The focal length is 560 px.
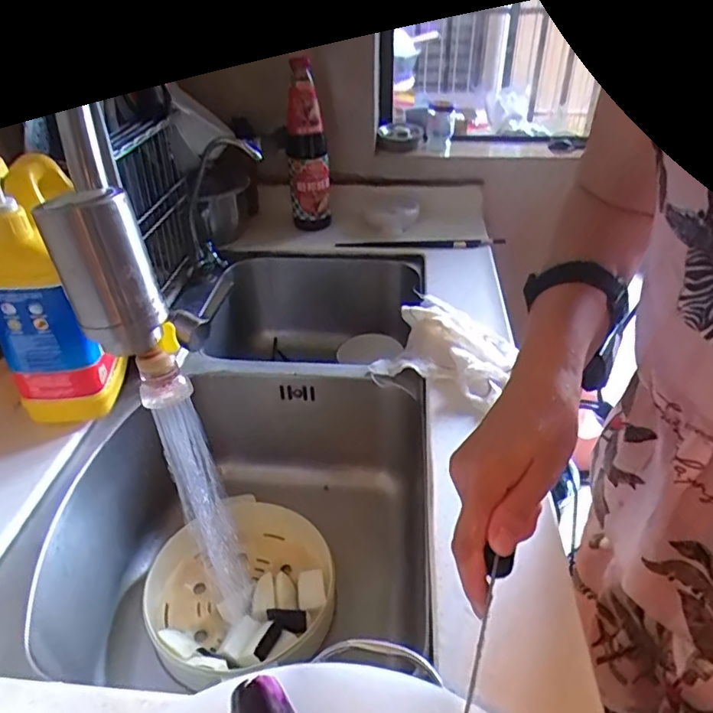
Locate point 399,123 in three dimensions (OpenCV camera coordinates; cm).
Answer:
(7.8, -42.2, 102.1)

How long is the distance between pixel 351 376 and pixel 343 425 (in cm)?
6.9

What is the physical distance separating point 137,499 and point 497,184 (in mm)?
739

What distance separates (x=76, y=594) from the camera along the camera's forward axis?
1.790ft

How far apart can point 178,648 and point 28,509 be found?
0.206 meters

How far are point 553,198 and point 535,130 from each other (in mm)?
186

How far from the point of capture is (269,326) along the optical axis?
0.915m

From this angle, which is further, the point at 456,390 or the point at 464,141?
the point at 464,141

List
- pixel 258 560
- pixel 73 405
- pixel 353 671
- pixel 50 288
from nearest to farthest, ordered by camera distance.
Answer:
1. pixel 353 671
2. pixel 50 288
3. pixel 73 405
4. pixel 258 560

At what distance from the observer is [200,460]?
484 mm

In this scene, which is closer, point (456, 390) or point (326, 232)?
point (456, 390)

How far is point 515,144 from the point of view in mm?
1051

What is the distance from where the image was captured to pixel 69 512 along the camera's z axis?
52.7cm

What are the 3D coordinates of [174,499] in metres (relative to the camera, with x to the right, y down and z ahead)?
(-0.229, 0.180, 0.707)

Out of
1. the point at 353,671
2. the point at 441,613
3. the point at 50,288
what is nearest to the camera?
the point at 353,671

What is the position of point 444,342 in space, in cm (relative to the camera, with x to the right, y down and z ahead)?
(10.5, -1.7, 67.6)

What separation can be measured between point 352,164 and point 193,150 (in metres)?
0.268

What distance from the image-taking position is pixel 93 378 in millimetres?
561

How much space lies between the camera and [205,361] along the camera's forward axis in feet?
2.261

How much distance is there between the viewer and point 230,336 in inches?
33.37

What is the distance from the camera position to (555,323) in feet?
1.269

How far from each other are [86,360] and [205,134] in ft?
1.308
